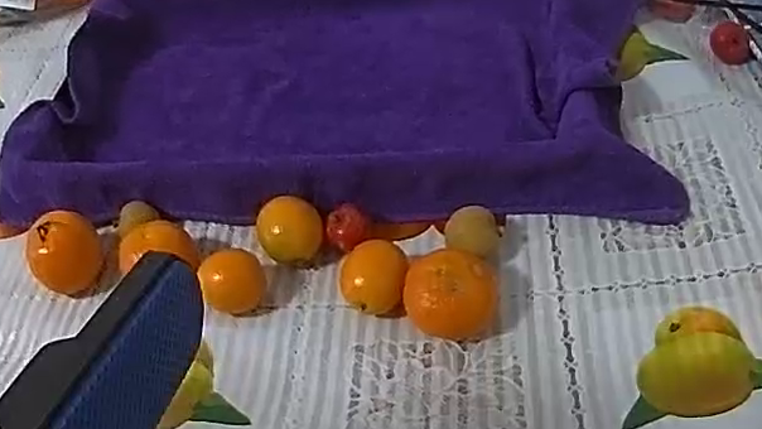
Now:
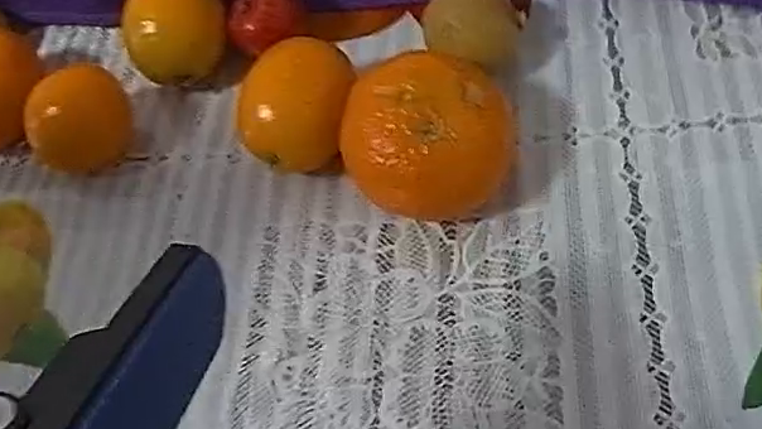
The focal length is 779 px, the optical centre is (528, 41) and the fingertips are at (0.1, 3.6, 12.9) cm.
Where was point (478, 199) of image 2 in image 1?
[479, 329]
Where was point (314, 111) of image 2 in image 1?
[387, 280]
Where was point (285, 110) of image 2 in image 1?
[370, 279]
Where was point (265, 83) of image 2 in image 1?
[357, 265]
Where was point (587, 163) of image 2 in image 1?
[539, 309]
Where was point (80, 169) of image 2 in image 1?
[230, 312]
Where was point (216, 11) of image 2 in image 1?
[317, 221]
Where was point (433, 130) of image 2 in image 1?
[457, 289]
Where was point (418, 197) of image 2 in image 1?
[447, 326]
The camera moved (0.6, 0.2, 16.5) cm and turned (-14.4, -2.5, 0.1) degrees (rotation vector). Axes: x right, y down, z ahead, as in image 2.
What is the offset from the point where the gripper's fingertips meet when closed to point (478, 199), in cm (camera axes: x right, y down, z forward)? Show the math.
Match in image 1: (479, 329)
Lens distortion: too large to triangulate
Estimated depth ≈ 18.2 cm
Right of the camera = (x - centre x) × depth / focal length = (478 - 528) × 18.2 / 779 = -1.2 cm
Down from the camera = (y - centre y) × depth / focal length = (199 - 41) × 18.2 / 779 = 3.7 cm
Offset = (right, down, depth) - fingertips = (-1.2, 3.7, 18.2) - (0.1, 3.6, 12.9) = (-1.3, 0.1, 5.3) cm
Would the fingertips close on that exact spot? no
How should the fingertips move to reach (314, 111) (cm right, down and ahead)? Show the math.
Match in image 1: (387, 280)
Lens distortion: small
With the camera's turn undone = (387, 280) rotated by (14.4, 2.5, -0.1) degrees = (428, 76)
Parallax in x = 428 - 314 = 114 px
Pixels from centre = 428 - 528 = -100 px
Depth = (focal length × move right - pixels from centre × move ahead) / parallax = (779 × 0.6 - (-100) × 16.5) / 114 = (467.4 - (-1650)) / 114 = 2117.4 / 114 = 18.6 cm
Right of the camera ≈ -5.3 cm
Down from the camera ≈ 1.7 cm
Offset = (right, down, depth) - fingertips = (-5.3, 1.7, 18.6) - (0.1, 3.6, 12.9) = (-5.4, -1.9, 5.7) cm
Would the fingertips close on that exact spot? no
